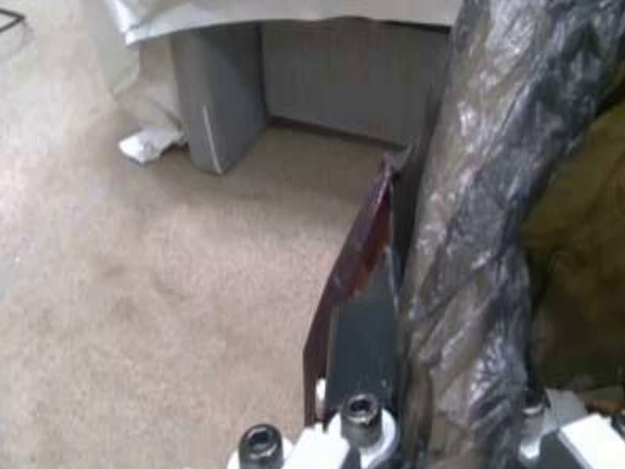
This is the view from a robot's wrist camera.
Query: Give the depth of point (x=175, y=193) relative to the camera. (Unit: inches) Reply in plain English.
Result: 29.5 in or so.
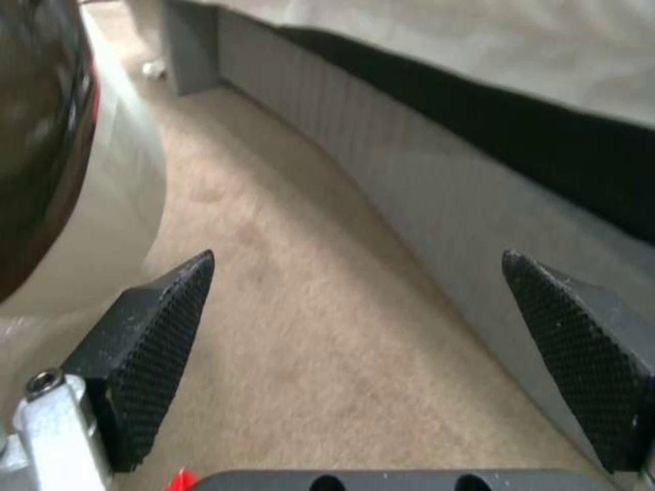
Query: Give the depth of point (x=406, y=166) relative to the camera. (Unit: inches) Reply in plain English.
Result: 19.9 in or so.
